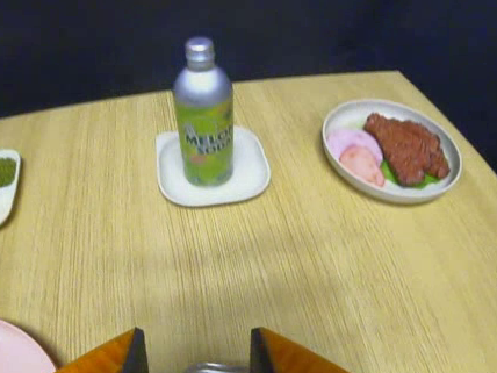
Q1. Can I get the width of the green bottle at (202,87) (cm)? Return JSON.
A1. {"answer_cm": 5.8}

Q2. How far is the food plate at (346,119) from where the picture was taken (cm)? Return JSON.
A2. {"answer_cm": 52.2}

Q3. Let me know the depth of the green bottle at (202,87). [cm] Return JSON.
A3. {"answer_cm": 35.6}

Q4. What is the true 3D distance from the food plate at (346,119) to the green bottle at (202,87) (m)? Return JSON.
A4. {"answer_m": 0.269}

